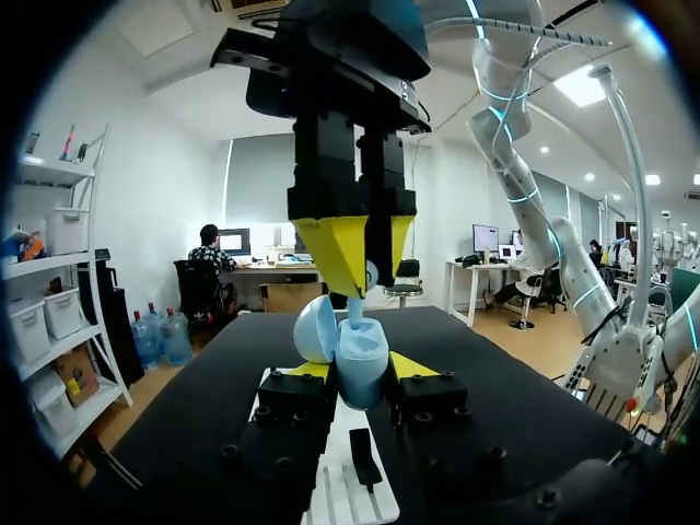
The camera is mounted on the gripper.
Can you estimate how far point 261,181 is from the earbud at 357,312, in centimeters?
Around 314.6 cm
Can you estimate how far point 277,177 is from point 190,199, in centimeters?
Around 118.8 cm
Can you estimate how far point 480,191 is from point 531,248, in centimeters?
Around 291.3 cm
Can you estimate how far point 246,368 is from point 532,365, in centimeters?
Around 196.0 cm
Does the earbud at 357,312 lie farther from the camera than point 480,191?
No
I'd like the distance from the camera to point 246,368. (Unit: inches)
Around 14.6 in
